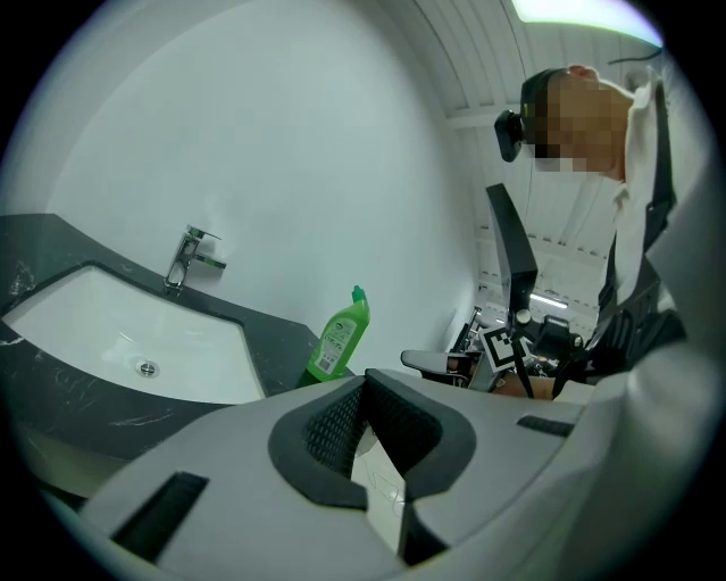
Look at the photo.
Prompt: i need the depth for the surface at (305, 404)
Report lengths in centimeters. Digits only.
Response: 7

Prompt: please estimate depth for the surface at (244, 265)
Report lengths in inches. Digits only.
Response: 20

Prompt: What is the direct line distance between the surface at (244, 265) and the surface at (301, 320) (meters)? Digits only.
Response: 0.33

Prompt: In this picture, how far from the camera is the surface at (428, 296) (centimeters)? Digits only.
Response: 159

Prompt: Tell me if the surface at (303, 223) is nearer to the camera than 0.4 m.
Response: no

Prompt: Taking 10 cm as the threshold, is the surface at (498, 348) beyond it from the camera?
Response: yes

